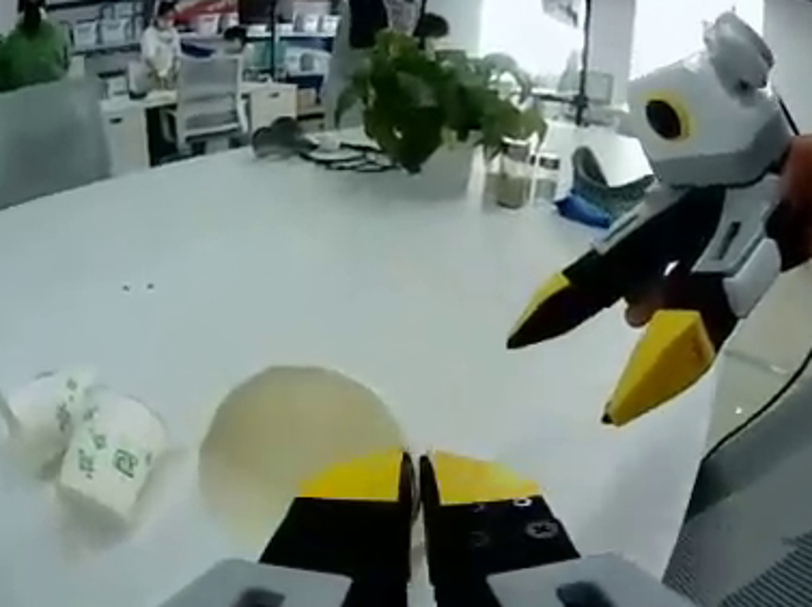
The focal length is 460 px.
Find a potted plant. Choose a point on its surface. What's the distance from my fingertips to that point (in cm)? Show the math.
Where the fingertips would meet: pixel (406, 415), depth ≈ 12.4 cm
Potted plant: pixel (429, 104), depth ≈ 74.1 cm
Ahead = object depth - fingertip depth = 74.1 - 12.4 = 61.7 cm
Right of the fingertips ≈ 2.7 cm
Down from the fingertips ≈ -27.7 cm
Distance = sqrt(ahead^2 + right^2 + down^2) = sqrt(61.7^2 + 2.7^2 + (-27.7)^2) = 67.7 cm
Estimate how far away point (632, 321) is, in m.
0.235
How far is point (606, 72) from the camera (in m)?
4.991
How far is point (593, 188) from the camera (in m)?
0.763
